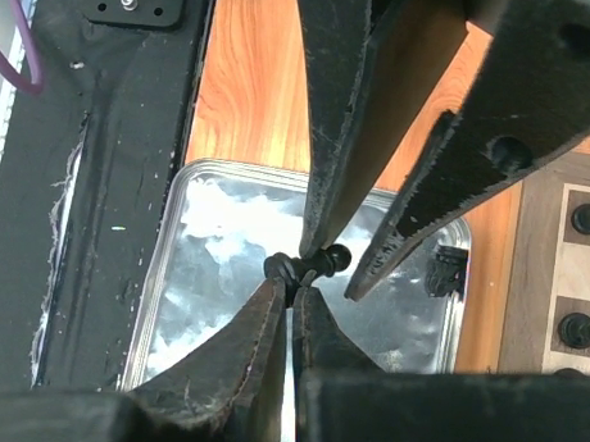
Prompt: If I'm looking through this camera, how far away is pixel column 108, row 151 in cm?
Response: 37.0cm from the camera.

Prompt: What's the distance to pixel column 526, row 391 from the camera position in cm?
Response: That's 3.3cm.

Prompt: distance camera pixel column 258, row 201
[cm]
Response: 34.8cm or so.

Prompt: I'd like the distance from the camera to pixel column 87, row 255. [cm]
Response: 36.0cm or so.

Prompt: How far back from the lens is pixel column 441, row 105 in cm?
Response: The depth is 35.1cm.

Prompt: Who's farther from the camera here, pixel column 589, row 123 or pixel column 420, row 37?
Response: Pixel column 420, row 37, by depth.

